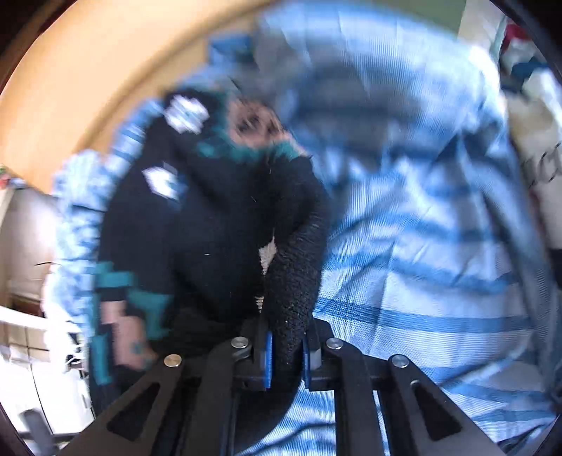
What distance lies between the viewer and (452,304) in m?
0.112

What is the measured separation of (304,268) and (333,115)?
0.142 meters

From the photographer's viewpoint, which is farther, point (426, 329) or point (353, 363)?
point (426, 329)

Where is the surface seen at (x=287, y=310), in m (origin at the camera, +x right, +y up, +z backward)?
(0.002, -0.028, -0.091)

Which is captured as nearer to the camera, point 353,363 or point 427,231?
point 353,363

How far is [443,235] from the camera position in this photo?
4.99 inches

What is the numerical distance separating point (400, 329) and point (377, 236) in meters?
0.068

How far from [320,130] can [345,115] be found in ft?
0.095

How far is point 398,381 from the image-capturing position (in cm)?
5.5

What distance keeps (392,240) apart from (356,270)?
3.4 cm

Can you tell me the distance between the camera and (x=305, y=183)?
12.1 centimetres

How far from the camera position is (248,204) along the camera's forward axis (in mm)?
150

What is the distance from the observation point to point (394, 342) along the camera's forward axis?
4.78 inches

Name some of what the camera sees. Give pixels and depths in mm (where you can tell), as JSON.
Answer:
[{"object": "blue striped cloth", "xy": [421, 245], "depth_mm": 132}, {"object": "white printed bag", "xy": [541, 147]}]

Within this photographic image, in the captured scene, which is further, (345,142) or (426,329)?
(345,142)

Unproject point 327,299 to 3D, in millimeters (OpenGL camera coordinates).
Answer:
(33, -38, -147)

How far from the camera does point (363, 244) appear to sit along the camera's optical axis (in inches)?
5.80

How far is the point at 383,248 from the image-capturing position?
0.464ft
